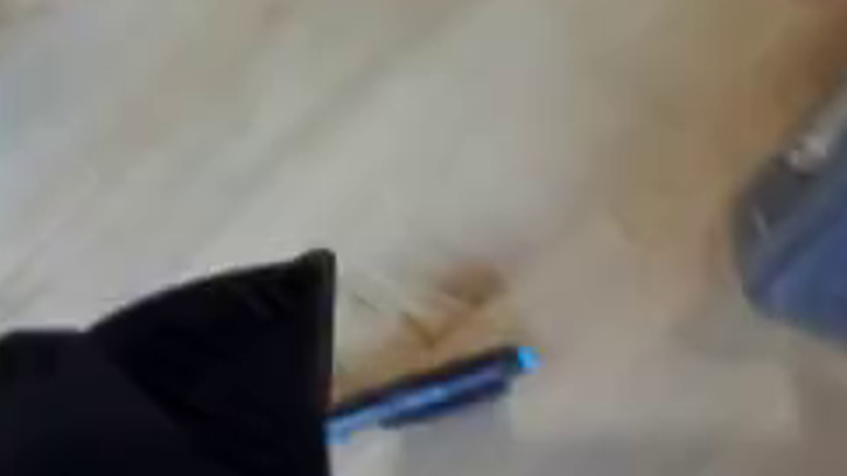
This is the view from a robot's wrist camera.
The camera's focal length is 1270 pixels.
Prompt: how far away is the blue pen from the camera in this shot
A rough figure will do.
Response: 44 centimetres

